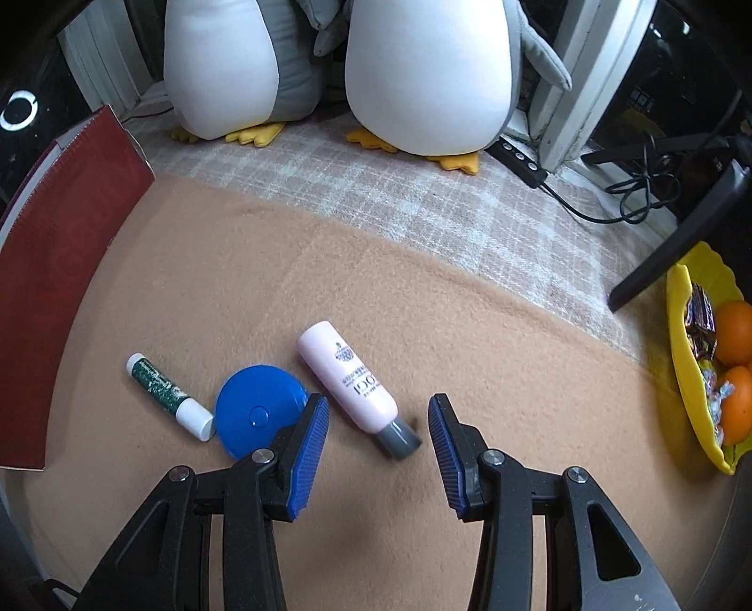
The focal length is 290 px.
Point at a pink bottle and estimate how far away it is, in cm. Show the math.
Location: (350, 378)
Edges: (307, 330), (410, 454)
Size in the image = sqrt((410 - 307)^2 + (454 - 330)^2) = 161 px
Physical size ≈ 7.2 cm
Depth = focal length * physical size / size in the image = 290 * 7.2 / 161 = 13.0 cm
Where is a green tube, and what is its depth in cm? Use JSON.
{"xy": [167, 395], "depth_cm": 12.1}
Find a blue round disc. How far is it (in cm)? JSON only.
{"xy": [258, 411], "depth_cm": 12.2}
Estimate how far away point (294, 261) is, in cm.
16.3
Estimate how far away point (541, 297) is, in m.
0.160
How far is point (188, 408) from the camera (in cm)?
12.1
